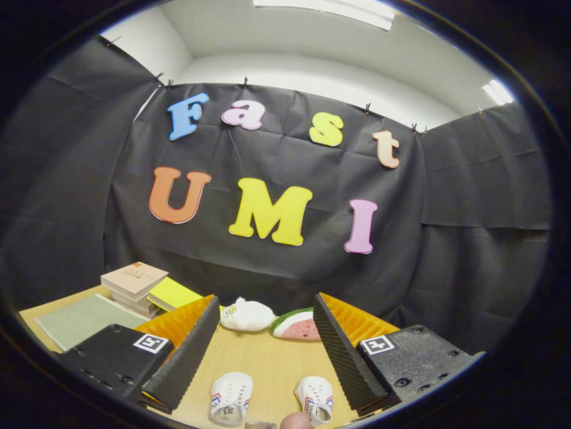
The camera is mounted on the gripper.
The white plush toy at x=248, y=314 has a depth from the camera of 54.8 cm.
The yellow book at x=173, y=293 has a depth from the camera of 52.8 cm.
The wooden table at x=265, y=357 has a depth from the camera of 40.4 cm.
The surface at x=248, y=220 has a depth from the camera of 87.1 cm.
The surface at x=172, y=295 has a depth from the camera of 51.1 cm.
